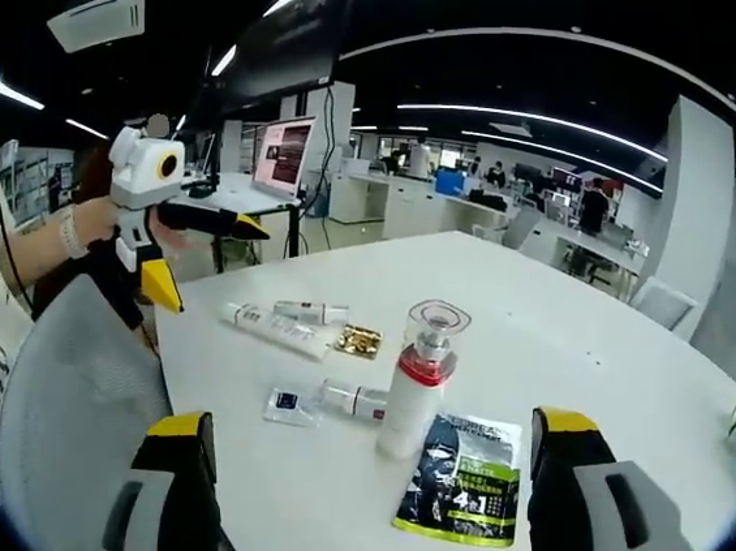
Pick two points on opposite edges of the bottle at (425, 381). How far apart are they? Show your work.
Real span ≈ 4.0 cm
Edges: (394, 371), (444, 387)
Span in pixels = sqrt((444 - 394)^2 + (387 - 371)^2) = 52 px
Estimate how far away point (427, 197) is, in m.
2.677
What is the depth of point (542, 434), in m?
0.076
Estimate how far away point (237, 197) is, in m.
0.722
